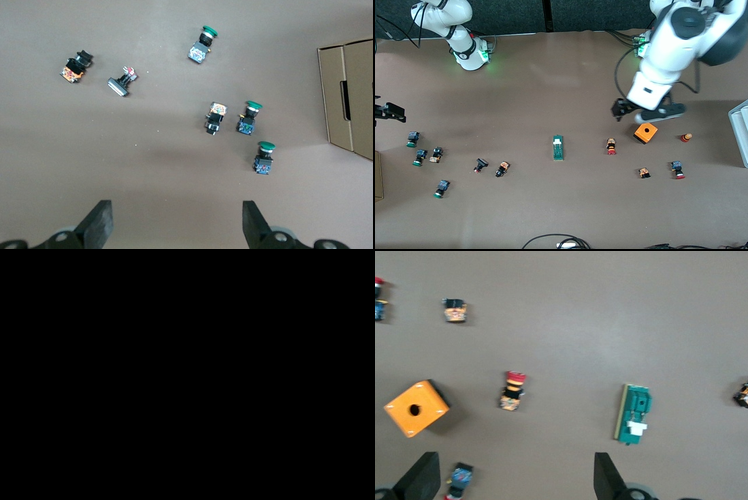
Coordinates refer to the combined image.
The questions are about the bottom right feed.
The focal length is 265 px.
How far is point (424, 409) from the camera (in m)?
0.468
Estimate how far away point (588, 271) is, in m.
0.534
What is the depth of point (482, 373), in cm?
53.3
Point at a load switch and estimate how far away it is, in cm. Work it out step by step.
Location: (632, 413)
Endpoints: (627, 444), (640, 386)
Size in pixels = √((640 − 627)² + (444 − 386)²) = 59 px
Actual size ≈ 12.2 cm
Distance from the camera = focal length × actual size ÷ size in pixels = 265 × 12.2 ÷ 59 = 54.8 cm
